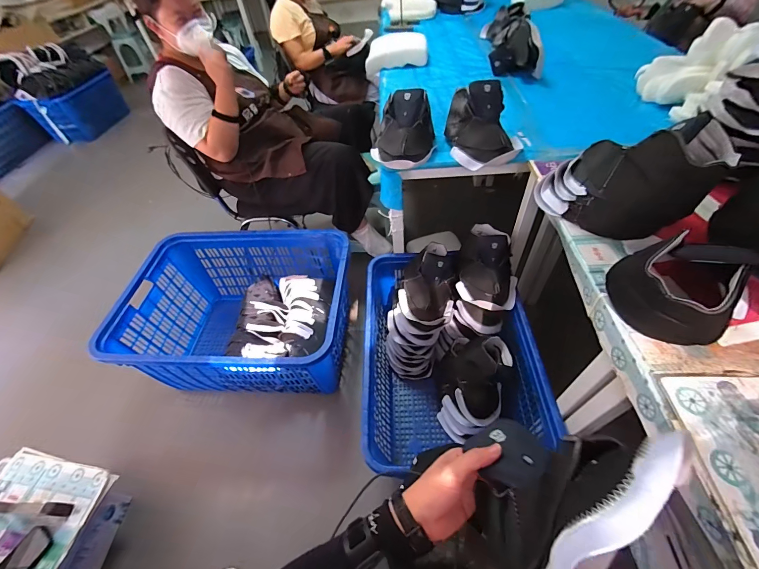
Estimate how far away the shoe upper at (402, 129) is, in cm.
93.4
